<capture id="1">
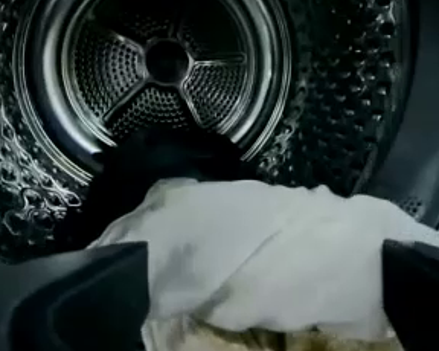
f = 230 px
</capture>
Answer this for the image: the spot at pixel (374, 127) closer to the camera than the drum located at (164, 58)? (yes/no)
Yes

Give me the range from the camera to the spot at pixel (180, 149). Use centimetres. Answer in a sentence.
The z-distance from the camera to the spot at pixel (180, 149) is 37.5 centimetres.

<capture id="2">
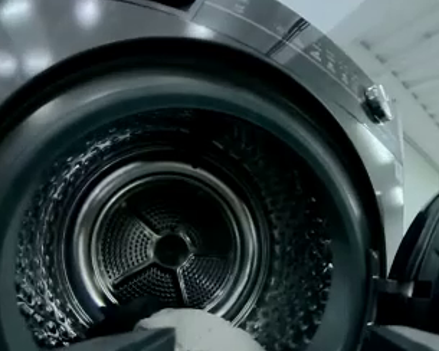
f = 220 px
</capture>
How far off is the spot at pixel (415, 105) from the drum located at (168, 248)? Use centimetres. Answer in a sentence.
Measured in 3D, the distance from the drum located at (168, 248) to the spot at pixel (415, 105) is 310.8 centimetres.

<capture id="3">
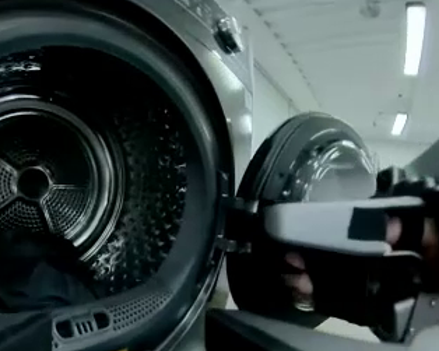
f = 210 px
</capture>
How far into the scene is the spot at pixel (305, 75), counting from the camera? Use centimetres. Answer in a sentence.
Measured from the camera, the spot at pixel (305, 75) is 374.7 centimetres away.

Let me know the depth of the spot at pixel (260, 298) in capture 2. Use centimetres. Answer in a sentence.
The spot at pixel (260, 298) in capture 2 sits 56.2 centimetres from the camera.

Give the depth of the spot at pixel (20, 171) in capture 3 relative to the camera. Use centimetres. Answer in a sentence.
Along the camera's viewing axis, the spot at pixel (20, 171) in capture 3 is 39.7 centimetres out.

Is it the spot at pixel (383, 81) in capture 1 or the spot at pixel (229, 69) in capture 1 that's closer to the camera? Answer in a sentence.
The nearer to the camera, of the spot at pixel (383, 81) in capture 1 and the spot at pixel (229, 69) in capture 1, is the spot at pixel (383, 81) in capture 1.

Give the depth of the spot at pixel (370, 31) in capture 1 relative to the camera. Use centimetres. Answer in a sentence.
The camera is separated from the spot at pixel (370, 31) in capture 1 by 26.5 centimetres.

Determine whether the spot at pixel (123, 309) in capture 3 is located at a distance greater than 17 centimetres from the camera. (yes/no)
Yes

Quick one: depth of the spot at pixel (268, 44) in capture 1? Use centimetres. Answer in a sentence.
As far as I can tell, the spot at pixel (268, 44) in capture 1 is 47.3 centimetres from the camera.

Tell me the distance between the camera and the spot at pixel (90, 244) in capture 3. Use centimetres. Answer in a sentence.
The picture puts the spot at pixel (90, 244) in capture 3 at a depth of 54.6 centimetres.

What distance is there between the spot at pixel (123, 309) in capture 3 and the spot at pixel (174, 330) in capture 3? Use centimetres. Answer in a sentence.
The distance separating the spot at pixel (123, 309) in capture 3 and the spot at pixel (174, 330) in capture 3 is roughly 9.3 centimetres.

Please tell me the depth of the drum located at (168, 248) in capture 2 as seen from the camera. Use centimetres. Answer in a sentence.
The drum located at (168, 248) in capture 2 has a depth from the camera of 59.1 centimetres.

